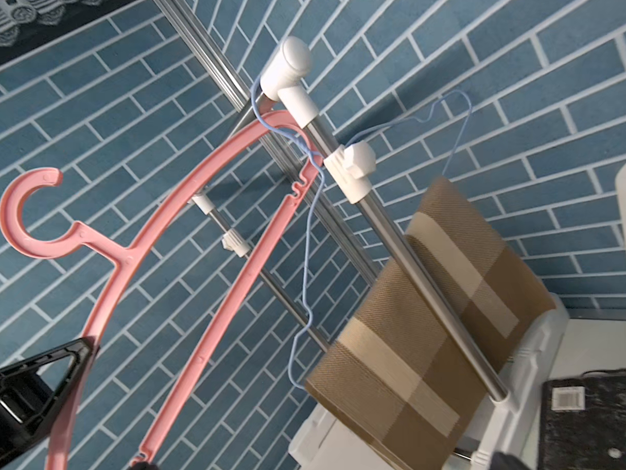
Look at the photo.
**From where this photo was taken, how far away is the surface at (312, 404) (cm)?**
I'd estimate 75.4 centimeters.

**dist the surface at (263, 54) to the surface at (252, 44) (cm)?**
I'd say 2.6 centimeters.

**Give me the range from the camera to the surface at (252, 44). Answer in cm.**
It's 66.0 centimeters away.

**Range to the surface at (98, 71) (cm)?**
63.8 centimeters, roughly.

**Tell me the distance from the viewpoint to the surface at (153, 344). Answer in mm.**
616 millimeters, roughly.

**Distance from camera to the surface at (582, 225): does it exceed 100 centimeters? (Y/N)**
N.

